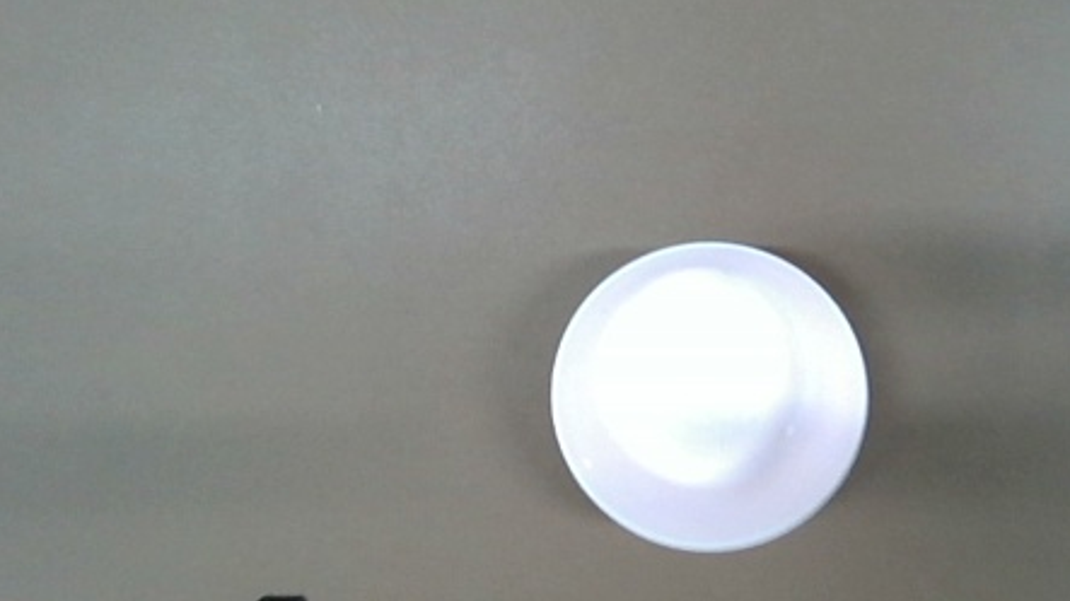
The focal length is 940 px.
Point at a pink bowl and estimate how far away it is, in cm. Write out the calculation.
Position in the image: (708, 397)
Endpoints: (551, 397), (868, 397)
Size in the image = 868 − 551 = 317 px
Real size ≈ 12.5 cm
Distance = focal length × real size ÷ size in the image = 940 × 12.5 ÷ 317 = 37.1 cm
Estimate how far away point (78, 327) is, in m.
0.403
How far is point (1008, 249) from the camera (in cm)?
38.9
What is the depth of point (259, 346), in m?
0.402
